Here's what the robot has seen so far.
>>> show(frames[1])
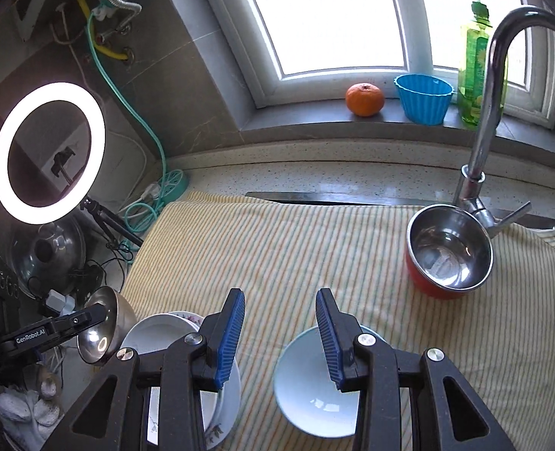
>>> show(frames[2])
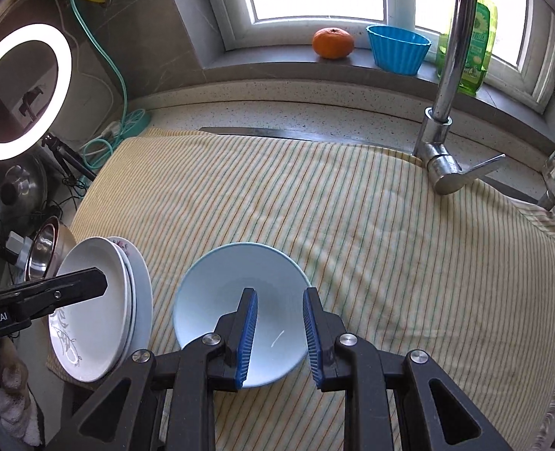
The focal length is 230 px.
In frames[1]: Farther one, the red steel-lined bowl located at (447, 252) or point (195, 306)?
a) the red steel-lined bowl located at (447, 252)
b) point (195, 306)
b
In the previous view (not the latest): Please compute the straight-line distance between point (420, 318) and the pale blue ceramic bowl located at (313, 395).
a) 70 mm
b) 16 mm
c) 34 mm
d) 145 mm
d
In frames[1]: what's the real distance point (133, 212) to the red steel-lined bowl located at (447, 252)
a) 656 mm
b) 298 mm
a
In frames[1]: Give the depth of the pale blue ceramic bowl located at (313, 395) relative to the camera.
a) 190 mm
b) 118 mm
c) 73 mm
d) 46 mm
a
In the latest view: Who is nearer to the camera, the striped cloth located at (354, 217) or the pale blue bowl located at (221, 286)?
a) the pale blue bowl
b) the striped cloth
a
